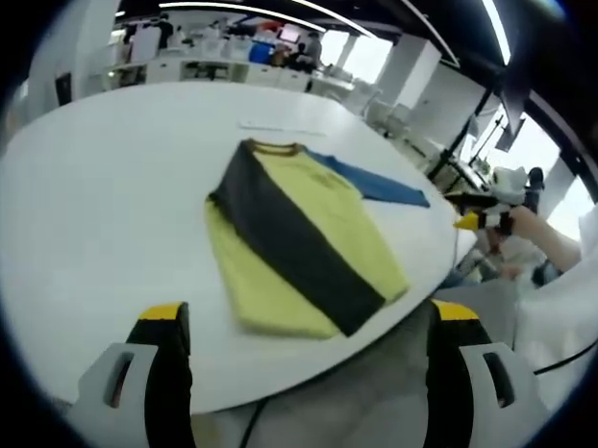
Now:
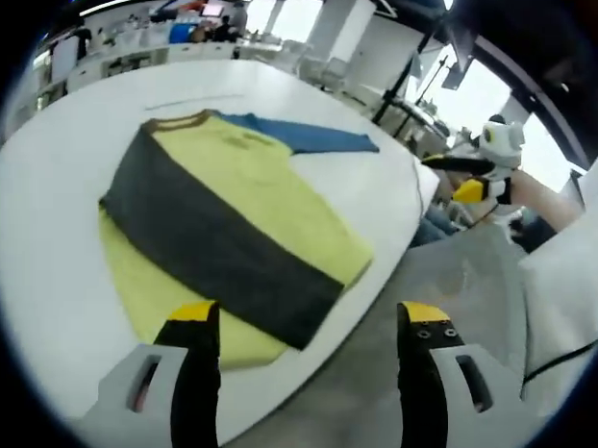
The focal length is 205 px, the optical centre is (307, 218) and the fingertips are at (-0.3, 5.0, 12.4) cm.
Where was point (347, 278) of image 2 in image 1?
[389, 296]
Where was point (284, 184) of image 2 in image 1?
[354, 220]
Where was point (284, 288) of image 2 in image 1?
[343, 291]
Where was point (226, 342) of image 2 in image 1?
[300, 317]
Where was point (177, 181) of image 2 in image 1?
[276, 198]
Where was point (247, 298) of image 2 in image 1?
[318, 291]
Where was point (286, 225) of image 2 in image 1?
[353, 250]
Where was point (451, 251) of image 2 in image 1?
[469, 292]
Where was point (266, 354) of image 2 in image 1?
[325, 332]
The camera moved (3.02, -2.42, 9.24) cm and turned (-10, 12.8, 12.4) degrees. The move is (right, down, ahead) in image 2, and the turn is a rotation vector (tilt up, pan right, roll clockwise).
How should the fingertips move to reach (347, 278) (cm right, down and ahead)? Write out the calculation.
Same point in image 1: (389, 296)
Lens distortion: too large to triangulate
Depth ~ 22.7 cm
Right of the camera ~ 4.6 cm
Down from the camera ~ 6.9 cm
Offset = (right, down, depth) - fingertips = (4.6, 6.9, 22.7) - (-0.3, 5.0, 12.4) = (4.9, 1.9, 10.3) cm
Is that point where the fingertips would close? no
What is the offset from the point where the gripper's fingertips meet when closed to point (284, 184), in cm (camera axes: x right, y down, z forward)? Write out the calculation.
Same point in image 1: (354, 220)
Lens distortion: too large to triangulate
Depth ~ 29.0 cm
Right of the camera ~ -3.3 cm
Down from the camera ~ -5.0 cm
Offset = (right, down, depth) - fingertips = (-3.3, -5.0, 29.0) - (-0.3, 5.0, 12.4) = (-3.0, -10.0, 16.6) cm
Is that point where the fingertips would close? no
